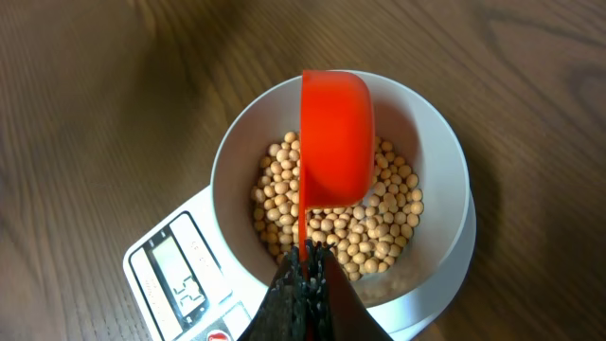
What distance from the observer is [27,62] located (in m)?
0.337

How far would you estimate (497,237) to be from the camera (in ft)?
0.663

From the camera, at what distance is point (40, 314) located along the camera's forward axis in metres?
0.224

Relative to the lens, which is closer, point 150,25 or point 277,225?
point 277,225

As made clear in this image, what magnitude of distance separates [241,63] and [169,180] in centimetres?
12.8

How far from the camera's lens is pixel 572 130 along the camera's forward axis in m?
0.224

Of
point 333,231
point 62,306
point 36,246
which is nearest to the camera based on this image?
point 333,231

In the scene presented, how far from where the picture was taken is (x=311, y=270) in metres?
0.087

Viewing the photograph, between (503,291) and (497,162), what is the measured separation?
0.089 meters

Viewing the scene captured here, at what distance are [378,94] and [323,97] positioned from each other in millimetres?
60

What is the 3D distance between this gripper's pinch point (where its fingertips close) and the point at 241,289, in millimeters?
110

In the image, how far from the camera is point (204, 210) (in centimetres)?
21.4

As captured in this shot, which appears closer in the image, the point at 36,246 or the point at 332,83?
the point at 332,83

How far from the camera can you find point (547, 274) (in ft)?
0.623

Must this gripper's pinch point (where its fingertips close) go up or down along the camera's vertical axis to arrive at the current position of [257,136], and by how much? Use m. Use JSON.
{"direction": "up", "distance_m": 0.053}

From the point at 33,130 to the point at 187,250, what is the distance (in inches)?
8.83

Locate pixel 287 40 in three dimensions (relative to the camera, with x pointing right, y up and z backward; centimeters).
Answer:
(-1.2, 12.4, -29.6)

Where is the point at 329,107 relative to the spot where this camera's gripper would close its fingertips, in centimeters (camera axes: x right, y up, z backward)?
(1.2, 5.8, -2.4)

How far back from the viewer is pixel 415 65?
26.5 cm

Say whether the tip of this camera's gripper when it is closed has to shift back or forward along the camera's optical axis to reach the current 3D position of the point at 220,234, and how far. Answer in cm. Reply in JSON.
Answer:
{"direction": "forward", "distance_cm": 4.5}

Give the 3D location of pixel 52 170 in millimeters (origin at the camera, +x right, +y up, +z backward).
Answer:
(-223, -1, -274)

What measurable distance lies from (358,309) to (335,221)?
10.8cm

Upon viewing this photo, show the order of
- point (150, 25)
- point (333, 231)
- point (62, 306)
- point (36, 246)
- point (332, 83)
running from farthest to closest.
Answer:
point (150, 25) → point (36, 246) → point (62, 306) → point (333, 231) → point (332, 83)

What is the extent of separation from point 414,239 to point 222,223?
97 millimetres

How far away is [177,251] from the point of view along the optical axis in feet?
0.684

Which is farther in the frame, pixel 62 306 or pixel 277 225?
pixel 62 306

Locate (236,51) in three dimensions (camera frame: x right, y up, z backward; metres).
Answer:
(-0.062, 0.114, -0.299)
